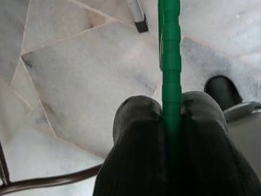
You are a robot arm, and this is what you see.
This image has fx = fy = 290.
What's the distance from my viewpoint to the point at <25, 165>? Relative to the camera, the point at <25, 165> sits at a depth of 73.5 cm.
What's the distance from my viewpoint to the point at <138, 26>? Relative to the camera, the point at <138, 26> sits at a depth of 58.4 cm.
What's the distance from my viewpoint to the point at <104, 163>? Relative to the camera, the point at <104, 163> sits at a depth of 6.7 cm.
What's the distance from my viewpoint to the point at <223, 18>? Relative to the camera, the point at <223, 18> sits at a depth of 57.0 cm.
What's the distance from my viewpoint to the point at <209, 35>? Relative to the camera, the point at <209, 35> sits at a depth of 58.2 cm.
What's the distance from my viewpoint to the point at <89, 21>? Relative to the camera, the point at <89, 21> sits at a depth of 62.6 cm.
